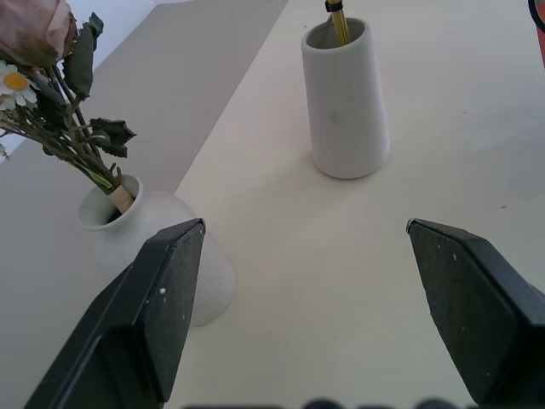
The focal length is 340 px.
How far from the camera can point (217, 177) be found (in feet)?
1.341

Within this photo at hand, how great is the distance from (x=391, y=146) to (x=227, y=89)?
28.4 cm

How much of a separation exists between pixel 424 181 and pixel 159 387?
309 mm

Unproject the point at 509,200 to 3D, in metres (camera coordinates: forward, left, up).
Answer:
(0.282, -0.202, 0.006)

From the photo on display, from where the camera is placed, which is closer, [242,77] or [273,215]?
[273,215]

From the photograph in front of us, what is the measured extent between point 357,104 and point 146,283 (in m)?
0.258

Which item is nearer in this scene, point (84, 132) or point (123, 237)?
point (84, 132)

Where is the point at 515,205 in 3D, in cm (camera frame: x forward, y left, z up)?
(27.8, -20.4, 0.1)

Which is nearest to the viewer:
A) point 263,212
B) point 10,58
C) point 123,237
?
point 10,58

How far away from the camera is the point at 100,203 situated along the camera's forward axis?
225 mm

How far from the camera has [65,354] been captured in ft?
0.183

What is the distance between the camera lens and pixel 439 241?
0.277ft

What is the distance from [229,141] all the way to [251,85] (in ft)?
0.401

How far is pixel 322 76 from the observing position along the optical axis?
0.880 ft

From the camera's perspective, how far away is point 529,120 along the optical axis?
328 mm

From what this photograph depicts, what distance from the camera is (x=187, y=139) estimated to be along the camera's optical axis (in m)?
0.476

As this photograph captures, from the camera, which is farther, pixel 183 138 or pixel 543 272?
pixel 183 138

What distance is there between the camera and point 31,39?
0.142 meters

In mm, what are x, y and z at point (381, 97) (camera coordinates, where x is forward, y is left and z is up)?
(301, -98, 99)

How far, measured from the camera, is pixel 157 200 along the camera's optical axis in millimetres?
231

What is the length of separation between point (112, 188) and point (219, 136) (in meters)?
0.253

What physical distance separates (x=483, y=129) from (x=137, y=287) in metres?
0.376

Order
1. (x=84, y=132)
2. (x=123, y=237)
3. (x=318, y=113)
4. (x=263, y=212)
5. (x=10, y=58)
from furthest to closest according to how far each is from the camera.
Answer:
(x=263, y=212) → (x=318, y=113) → (x=123, y=237) → (x=84, y=132) → (x=10, y=58)
